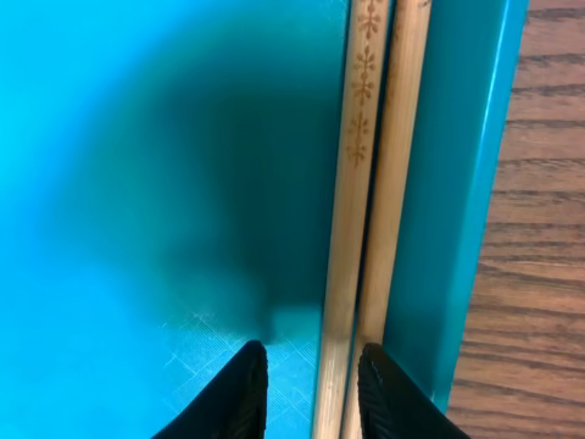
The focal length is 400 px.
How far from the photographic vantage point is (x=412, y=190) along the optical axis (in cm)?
8.9

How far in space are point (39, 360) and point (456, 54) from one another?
132 mm

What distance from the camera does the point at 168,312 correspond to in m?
0.108

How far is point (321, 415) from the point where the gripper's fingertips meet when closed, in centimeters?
2.2

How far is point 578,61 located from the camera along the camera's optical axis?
0.289 feet

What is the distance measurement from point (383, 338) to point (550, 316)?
0.048 meters

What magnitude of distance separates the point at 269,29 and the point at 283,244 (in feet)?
0.165

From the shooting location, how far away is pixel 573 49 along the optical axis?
0.088 m

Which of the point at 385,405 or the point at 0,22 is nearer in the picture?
the point at 385,405

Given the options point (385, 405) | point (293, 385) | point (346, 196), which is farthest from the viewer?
point (293, 385)

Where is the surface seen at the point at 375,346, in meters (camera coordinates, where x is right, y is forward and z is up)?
(0.019, 0.087, -0.028)

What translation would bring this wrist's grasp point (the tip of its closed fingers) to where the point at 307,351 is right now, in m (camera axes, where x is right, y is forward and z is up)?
(0.000, 0.013, -0.002)

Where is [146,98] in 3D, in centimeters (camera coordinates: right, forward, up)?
(-3.4, 9.4, 2.8)

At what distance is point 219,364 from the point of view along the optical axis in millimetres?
111

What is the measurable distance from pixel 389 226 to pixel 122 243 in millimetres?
68

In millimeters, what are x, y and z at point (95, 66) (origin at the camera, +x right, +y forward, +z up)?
(-45, 93, 35)

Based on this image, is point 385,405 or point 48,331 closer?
point 385,405

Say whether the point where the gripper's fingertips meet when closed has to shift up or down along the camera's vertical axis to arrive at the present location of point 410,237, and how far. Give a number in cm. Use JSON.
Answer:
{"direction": "up", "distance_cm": 3.0}

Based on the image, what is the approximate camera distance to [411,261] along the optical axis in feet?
0.297

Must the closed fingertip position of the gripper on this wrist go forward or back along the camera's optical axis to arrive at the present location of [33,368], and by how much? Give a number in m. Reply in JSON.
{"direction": "forward", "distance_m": 0.020}

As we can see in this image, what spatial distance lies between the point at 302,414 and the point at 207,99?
0.089m

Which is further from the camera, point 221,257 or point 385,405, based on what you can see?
point 221,257

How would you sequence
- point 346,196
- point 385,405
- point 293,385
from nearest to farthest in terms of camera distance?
point 385,405 → point 346,196 → point 293,385

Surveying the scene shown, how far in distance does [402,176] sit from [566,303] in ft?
0.203

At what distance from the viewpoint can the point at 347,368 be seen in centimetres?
10.4

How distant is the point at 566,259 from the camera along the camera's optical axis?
10.1cm

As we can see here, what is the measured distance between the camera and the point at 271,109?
93 millimetres
